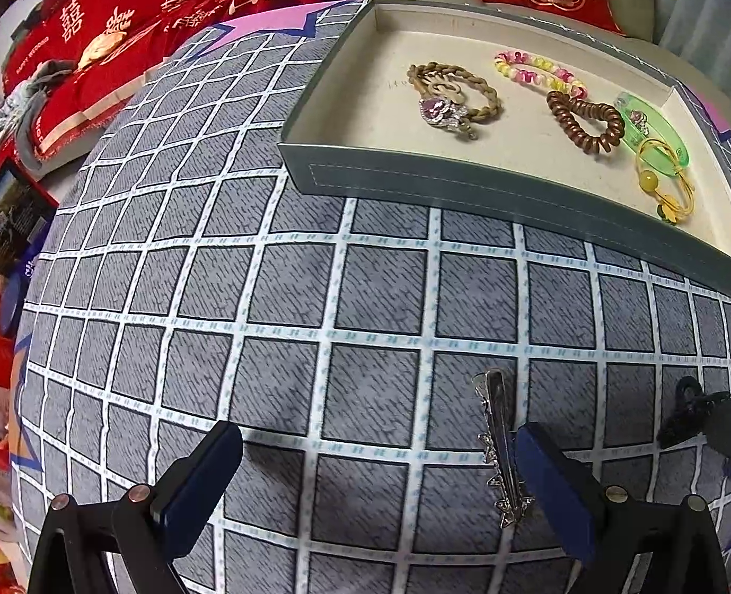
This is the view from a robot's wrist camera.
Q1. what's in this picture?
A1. a gripper is reaching over a grey checked cloth with a silver hair clip on it, near an open box of hair ties and bands.

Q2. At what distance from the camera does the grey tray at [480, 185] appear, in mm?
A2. The grey tray at [480, 185] sits about 122 millimetres away.

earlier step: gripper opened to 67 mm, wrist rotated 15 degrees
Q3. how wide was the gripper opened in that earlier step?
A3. 67 mm

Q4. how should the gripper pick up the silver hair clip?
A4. pinch it gently across its narrow width so the decorated edge doesn't get bent.

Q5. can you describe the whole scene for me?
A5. a surface is covered with a grey cloth that has a white grid pattern, and a shallow box with a grey outside and pale inside sits on it holding several hair ties and bands. a silver hair clip lies on the cloth between the gripper's dark fingers, with a black object off to the right. red fabric with white printing shows in the top left corner.

